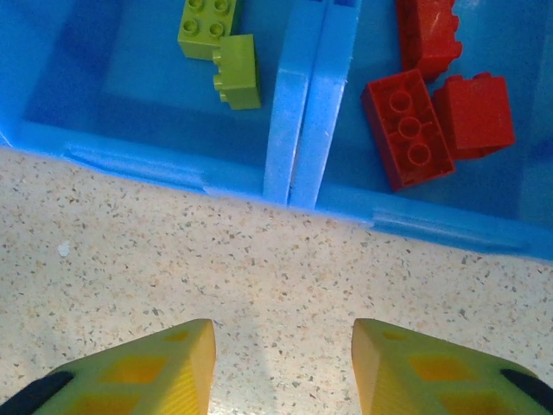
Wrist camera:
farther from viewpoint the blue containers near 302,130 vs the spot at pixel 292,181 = spot at pixel 292,181
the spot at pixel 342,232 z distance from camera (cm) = 21.3
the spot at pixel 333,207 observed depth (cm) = 15.8
